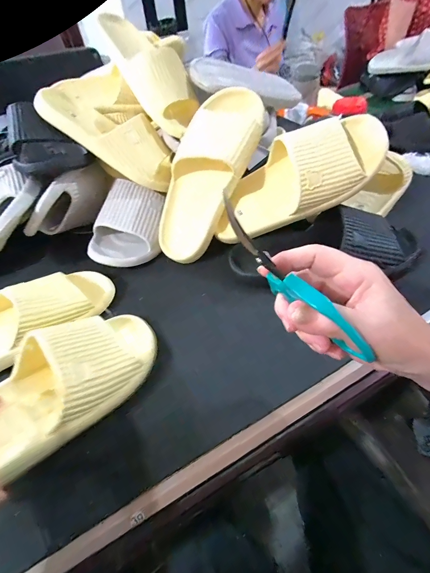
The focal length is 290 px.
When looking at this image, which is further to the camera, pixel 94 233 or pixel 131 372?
pixel 94 233

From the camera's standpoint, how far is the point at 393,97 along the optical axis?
47.05 inches

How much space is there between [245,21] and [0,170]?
1.171 meters

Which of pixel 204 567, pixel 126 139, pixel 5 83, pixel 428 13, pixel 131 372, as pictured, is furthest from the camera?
pixel 428 13

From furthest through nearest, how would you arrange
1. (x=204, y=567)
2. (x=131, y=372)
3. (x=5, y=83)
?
(x=5, y=83)
(x=204, y=567)
(x=131, y=372)

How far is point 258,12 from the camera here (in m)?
1.142

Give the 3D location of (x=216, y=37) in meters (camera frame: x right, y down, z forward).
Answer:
(0.004, -0.976, 1.128)

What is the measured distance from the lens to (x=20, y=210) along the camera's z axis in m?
0.409

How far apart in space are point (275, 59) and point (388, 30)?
4.557ft

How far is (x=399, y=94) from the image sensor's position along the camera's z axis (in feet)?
3.821

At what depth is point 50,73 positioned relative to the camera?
1.102m

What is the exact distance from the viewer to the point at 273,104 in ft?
1.924

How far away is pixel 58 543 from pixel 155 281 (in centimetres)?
30.7

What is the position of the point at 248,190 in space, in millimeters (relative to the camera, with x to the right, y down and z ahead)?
(51, -147, 438)

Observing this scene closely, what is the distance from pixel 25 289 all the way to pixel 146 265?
16.8cm

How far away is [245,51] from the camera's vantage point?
1.182m

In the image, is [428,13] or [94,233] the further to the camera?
[428,13]

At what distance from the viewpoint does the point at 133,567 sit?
547 mm

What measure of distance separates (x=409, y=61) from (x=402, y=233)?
1115mm

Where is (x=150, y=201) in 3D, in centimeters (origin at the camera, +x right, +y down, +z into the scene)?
(-10.4, -13.8, 46.5)

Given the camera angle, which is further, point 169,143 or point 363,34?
point 363,34

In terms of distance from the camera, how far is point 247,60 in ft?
3.938

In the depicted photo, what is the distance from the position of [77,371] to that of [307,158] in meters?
0.362
